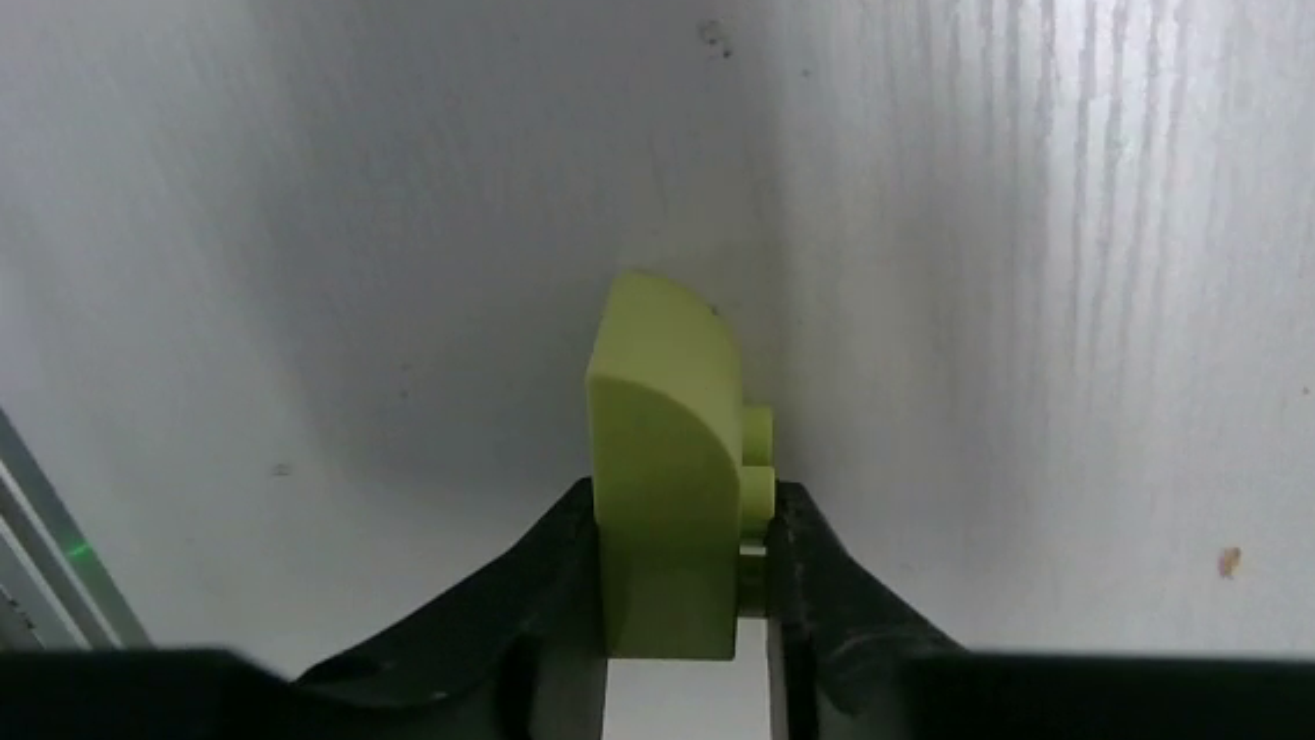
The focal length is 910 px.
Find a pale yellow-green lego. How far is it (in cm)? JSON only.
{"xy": [683, 453], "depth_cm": 11.9}
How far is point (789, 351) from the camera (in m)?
0.140
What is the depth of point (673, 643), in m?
0.133
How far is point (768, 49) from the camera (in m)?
0.118
